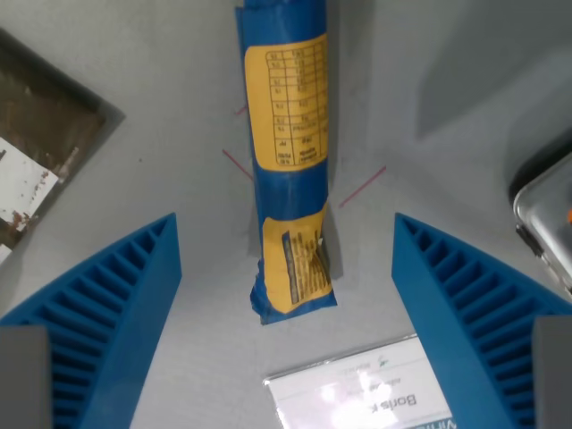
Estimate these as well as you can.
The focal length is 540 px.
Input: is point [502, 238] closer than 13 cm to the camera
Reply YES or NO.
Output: NO.
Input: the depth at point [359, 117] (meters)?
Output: 0.245 m.
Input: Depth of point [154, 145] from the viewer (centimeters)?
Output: 25.0 cm.
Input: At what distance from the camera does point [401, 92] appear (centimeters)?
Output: 24.0 cm.
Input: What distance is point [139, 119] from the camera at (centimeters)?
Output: 24.5 cm.
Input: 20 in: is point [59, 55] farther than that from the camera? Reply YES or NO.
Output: NO.
